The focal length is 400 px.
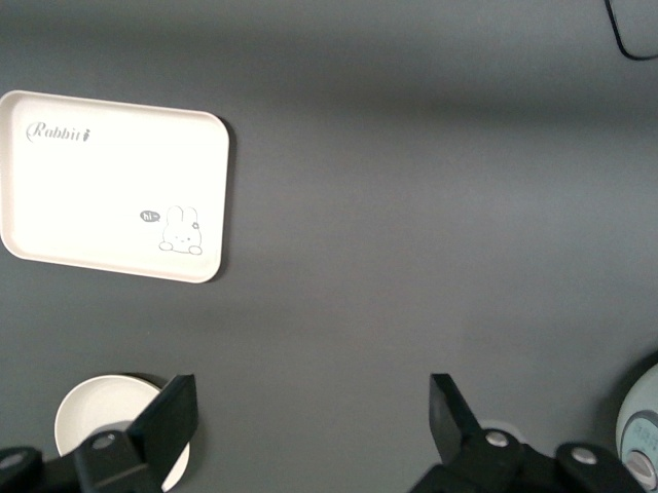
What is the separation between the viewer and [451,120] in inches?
19.19

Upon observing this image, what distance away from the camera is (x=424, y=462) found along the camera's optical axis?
570 mm

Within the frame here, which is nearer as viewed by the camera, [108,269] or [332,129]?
[332,129]

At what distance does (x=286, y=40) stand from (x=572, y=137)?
1.210 ft

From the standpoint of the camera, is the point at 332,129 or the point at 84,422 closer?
the point at 332,129

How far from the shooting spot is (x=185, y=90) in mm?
503

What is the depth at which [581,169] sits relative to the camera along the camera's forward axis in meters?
0.49

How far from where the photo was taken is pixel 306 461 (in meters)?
0.58

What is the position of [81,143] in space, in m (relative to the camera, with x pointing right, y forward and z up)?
(-0.330, 0.521, 0.139)

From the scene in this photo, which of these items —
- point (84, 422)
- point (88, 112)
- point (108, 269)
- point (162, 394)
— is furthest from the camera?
point (84, 422)

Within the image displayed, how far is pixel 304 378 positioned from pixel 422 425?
179mm

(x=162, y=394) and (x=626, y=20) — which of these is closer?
(x=162, y=394)

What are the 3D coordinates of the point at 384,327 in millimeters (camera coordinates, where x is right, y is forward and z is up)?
(71, 538, -107)

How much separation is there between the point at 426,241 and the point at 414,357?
0.528 ft

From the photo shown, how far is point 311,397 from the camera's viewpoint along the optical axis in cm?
56.3

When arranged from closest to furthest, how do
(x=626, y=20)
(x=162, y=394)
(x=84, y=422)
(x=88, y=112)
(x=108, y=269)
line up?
(x=162, y=394) → (x=626, y=20) → (x=88, y=112) → (x=108, y=269) → (x=84, y=422)

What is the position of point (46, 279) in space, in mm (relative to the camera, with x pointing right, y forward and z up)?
(-404, 559, -45)

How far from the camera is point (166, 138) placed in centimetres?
51.2

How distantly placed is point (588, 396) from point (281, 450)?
437 mm

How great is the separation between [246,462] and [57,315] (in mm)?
349

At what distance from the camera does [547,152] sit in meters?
0.49

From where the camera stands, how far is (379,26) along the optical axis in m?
0.47

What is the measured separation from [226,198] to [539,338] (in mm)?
454
